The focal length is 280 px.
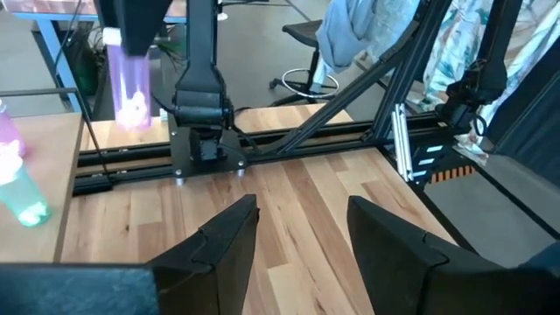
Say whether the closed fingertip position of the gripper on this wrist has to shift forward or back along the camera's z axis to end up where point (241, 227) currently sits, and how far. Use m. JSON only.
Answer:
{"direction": "back", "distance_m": 0.033}

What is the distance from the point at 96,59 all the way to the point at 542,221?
3.247m

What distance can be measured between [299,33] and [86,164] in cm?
178.6

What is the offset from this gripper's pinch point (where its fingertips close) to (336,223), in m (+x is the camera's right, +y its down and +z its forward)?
(0.079, 0.085, 0.355)

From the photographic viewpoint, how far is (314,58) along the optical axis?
206.0 centimetres

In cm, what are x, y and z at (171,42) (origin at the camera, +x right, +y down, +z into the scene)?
(-99.0, -105.9, 254.0)

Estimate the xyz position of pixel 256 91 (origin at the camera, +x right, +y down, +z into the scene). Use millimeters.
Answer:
(-191, -524, 2174)

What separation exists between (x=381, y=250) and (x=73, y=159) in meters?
0.339

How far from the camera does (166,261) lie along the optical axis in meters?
0.058

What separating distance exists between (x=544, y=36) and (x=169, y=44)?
9.217 ft

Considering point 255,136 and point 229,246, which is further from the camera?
point 255,136

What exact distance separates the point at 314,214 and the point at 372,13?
169.4 cm

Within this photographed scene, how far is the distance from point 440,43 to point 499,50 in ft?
7.977

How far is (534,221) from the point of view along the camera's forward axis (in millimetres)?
1725

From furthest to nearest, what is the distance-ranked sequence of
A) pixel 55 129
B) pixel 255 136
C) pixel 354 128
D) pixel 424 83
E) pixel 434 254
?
pixel 424 83, pixel 354 128, pixel 255 136, pixel 55 129, pixel 434 254

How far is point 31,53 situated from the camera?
2.361 m

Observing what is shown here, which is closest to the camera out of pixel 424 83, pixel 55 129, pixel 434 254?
pixel 434 254

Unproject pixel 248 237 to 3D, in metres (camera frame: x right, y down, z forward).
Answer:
(-0.010, 0.024, 0.086)

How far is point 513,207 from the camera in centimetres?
179.5

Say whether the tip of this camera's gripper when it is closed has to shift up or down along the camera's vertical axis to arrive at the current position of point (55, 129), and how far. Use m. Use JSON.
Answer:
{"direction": "up", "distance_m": 0.054}

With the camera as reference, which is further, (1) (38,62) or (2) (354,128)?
(1) (38,62)

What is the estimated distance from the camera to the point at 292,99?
213.5 centimetres

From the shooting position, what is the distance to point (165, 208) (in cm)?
44.5

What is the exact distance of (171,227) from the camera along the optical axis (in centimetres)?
42.3

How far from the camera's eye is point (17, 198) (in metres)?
0.221

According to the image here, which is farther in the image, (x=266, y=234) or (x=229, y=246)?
(x=266, y=234)

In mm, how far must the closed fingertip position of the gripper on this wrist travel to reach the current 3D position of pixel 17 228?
268
